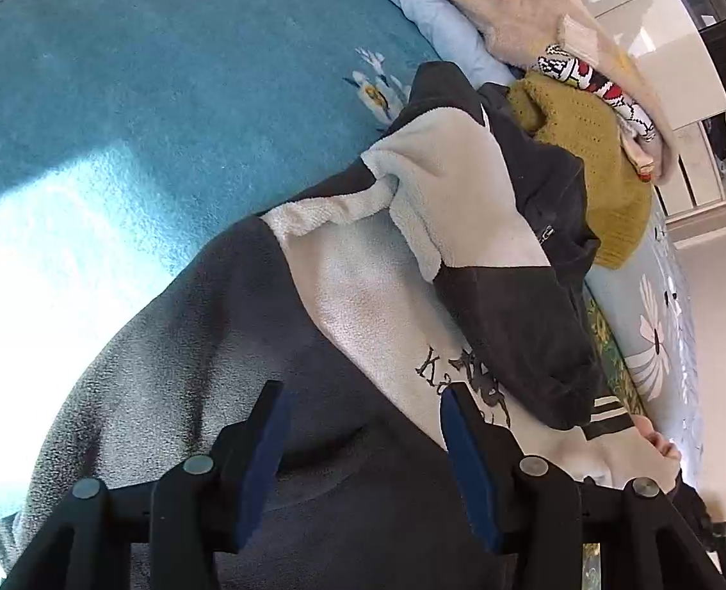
Q1. delta depth the point at column 373, row 16 vs the point at column 345, row 229, in centimeters? Round it.
A1. Approximately 10 centimetres

Q2. What's the depth to the point at column 330, row 90, in centimeters? Round it.
A2. Approximately 28 centimetres

Q3. Compute the depth of the point at column 59, row 178 in camera coordinates. [centimeters] Round it.
A3. Approximately 14 centimetres

